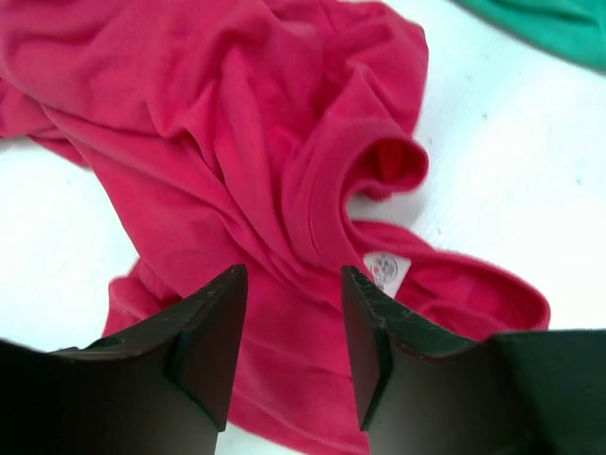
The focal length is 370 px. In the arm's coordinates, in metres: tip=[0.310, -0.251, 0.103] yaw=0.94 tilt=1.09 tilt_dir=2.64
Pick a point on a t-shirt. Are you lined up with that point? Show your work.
T-shirt: pixel (238, 124)
Spot straight below the gripper: (318, 280)
Offset right in the picture ≈ -0.041 m
Offset up in the picture ≈ 0.087 m
Picture right, in the arm's axes = (cos(yaw), sin(yaw)) = (cos(0.94), sin(0.94)) = (0.590, 0.808)
Picture up, in the arm's axes = (-sin(yaw), cos(yaw)) = (-0.808, 0.590)
Move = offset right × picture right + offset up × picture up = -0.041 × (0.590, 0.808) + 0.087 × (-0.808, 0.590) = (-0.094, 0.018) m
Target = tip + move = (0.310, -0.251) + (-0.094, 0.018) = (0.216, -0.233) m
Distance to move = √((-0.094)² + 0.018²) = 0.096 m
Lined up (within 0.02 m)? 0.096 ≥ 0.02, so no
